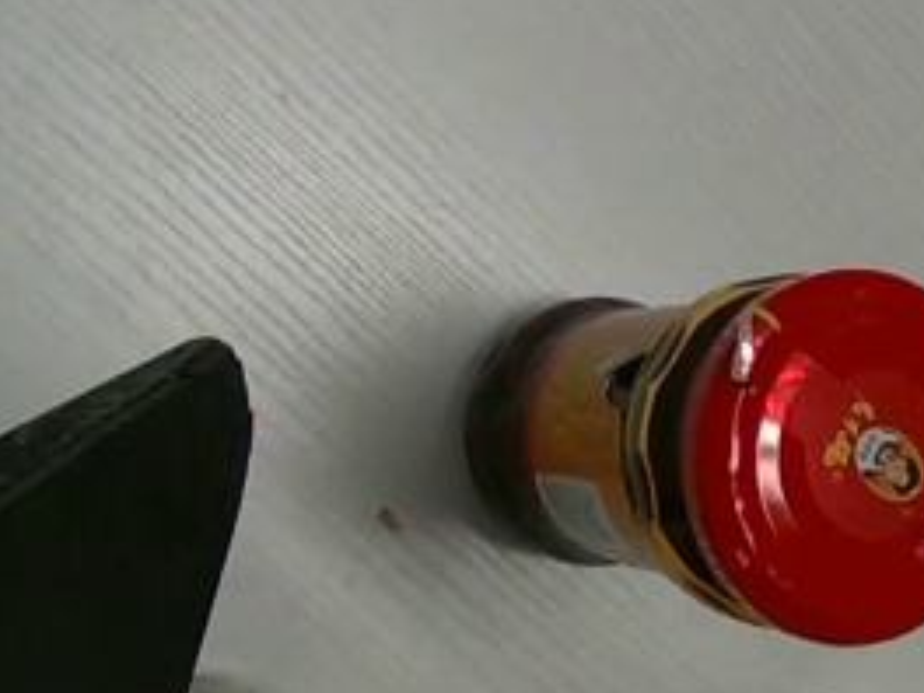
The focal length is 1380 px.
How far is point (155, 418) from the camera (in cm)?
12.3
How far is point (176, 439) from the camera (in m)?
0.13
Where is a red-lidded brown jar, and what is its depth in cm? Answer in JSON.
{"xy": [785, 442], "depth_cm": 23.1}
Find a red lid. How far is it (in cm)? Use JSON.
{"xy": [848, 418], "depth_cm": 23.7}
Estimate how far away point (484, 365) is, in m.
0.34
